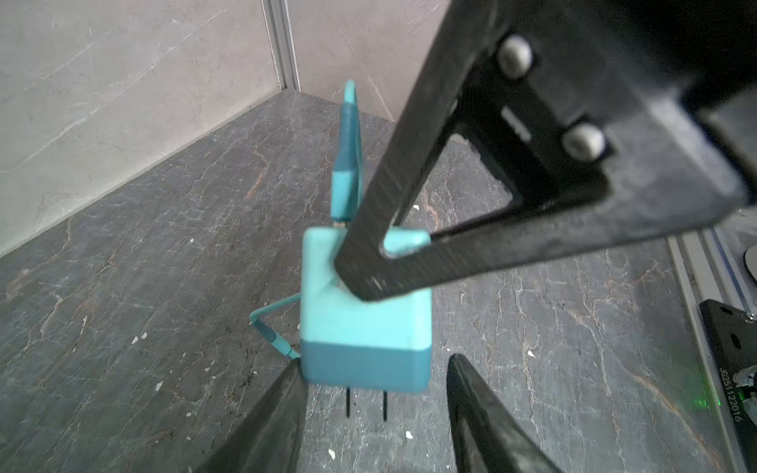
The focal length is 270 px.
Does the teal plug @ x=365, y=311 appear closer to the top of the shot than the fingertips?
yes

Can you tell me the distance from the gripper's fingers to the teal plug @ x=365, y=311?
approximately 3.1 centimetres

